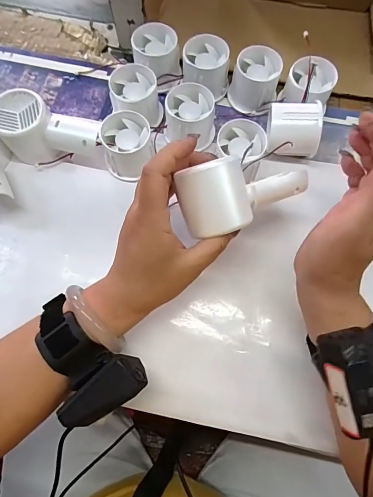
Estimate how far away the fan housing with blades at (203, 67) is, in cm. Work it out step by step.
Edge pixels: (216, 35), (216, 101)
Actual span ≈ 7.7 cm
Span in pixels = 101 - 35 = 66 px
Focal length ≈ 330 px
Distance from the camera = focal length · actual span / span in pixels = 330 · 7.7 / 66 = 38.5 cm
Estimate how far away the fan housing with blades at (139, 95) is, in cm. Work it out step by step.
Edge pixels: (150, 69), (151, 127)
Actual span ≈ 6.4 cm
Span in pixels = √((151 - 150)² + (127 - 69)²) = 58 px
Distance from the camera = focal length · actual span / span in pixels = 330 · 6.4 / 58 = 36.4 cm
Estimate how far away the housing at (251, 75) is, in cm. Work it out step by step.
Edge pixels: (264, 45), (245, 113)
Actual span ≈ 8.3 cm
Span in pixels = √((264 - 245)² + (113 - 45)²) = 71 px
Distance from the camera = focal length · actual span / span in pixels = 330 · 8.3 / 71 = 38.6 cm
